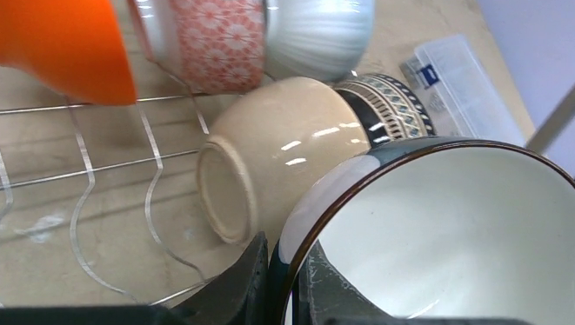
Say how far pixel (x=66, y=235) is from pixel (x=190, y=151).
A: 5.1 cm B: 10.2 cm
B

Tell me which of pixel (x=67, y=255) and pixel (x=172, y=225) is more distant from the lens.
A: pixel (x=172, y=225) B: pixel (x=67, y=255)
A

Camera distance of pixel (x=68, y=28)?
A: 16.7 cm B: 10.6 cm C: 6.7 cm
A

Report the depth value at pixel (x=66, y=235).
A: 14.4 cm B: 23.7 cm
B

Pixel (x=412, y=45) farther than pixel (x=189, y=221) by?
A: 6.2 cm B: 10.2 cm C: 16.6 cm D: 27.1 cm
D

